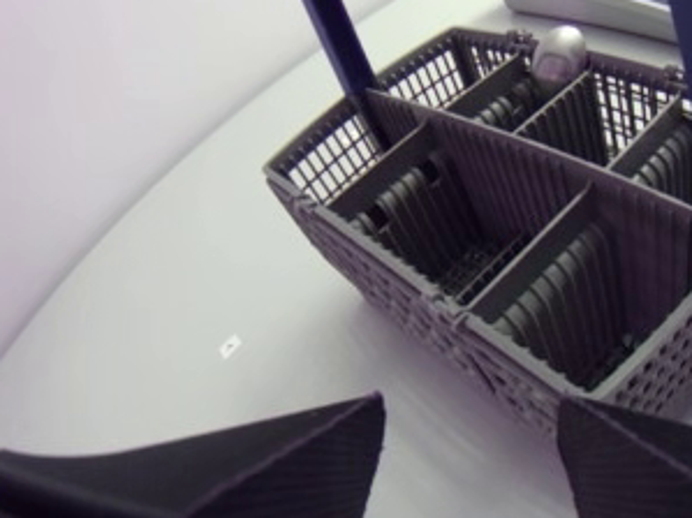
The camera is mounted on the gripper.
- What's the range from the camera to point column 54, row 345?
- I'd say 550 mm.
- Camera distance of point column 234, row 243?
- It's roughly 476 mm from the lens.
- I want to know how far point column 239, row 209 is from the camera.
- Around 514 mm.
